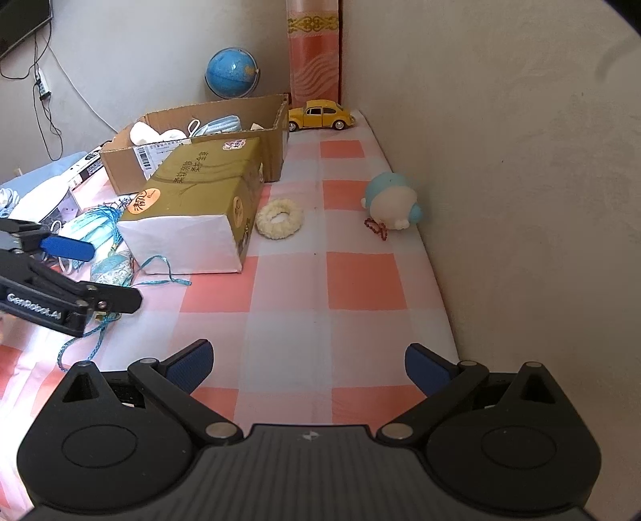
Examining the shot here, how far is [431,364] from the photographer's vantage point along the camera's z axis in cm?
10.3

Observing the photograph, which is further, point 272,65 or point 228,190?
point 272,65

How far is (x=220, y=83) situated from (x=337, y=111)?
76.1 centimetres

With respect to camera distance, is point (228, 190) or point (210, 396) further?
point (228, 190)

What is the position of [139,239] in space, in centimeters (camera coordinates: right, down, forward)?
(-13.3, -2.7, 20.0)

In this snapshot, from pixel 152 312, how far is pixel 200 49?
1253 mm

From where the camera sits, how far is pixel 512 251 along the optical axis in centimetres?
12.9

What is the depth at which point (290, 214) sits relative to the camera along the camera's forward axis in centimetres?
27.2

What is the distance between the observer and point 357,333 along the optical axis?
19.0 cm

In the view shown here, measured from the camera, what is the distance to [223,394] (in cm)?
16.2

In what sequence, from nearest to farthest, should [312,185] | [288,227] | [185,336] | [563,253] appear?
[563,253]
[185,336]
[288,227]
[312,185]

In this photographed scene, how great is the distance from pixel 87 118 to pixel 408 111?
1.602 m

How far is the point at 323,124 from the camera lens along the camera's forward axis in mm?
421

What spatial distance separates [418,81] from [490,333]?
0.228 metres

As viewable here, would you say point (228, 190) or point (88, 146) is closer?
point (228, 190)

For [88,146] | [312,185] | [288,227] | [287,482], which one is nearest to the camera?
[287,482]

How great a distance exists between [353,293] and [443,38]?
0.213m

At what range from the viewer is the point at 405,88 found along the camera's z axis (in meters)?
0.260

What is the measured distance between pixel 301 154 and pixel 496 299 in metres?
0.301

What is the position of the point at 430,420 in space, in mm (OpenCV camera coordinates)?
(27, 33, 58)

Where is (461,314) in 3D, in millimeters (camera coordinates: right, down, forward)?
(101, 27, 185)

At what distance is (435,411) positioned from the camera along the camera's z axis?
6.1 centimetres

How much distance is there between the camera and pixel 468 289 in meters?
0.177
